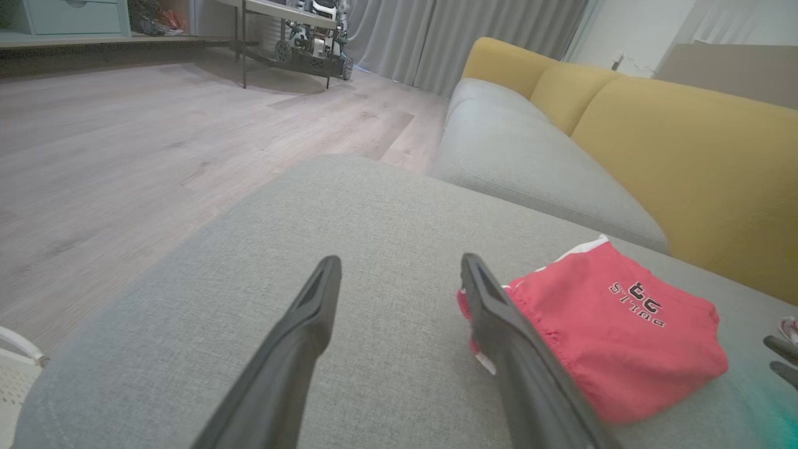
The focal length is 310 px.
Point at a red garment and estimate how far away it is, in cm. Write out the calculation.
Position in the image: (627, 329)
Opposite edges: (575, 252), (684, 397)
Apparent size = √((684 - 575)² + (397 - 252)²) = 181 px
Physical size ≈ 14.9 cm
Depth = focal length · physical size / apparent size = 310 · 14.9 / 181 = 25.5 cm
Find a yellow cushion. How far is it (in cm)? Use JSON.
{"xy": [572, 83], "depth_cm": 176.0}
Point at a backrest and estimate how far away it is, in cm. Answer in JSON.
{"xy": [694, 145], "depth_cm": 76.1}
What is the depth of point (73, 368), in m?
0.18
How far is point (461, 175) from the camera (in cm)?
70.2
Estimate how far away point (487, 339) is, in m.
0.08
